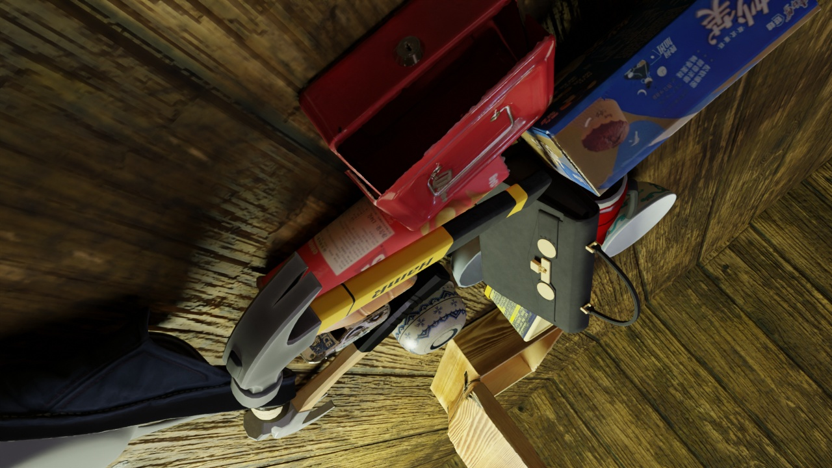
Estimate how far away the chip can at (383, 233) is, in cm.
53.0
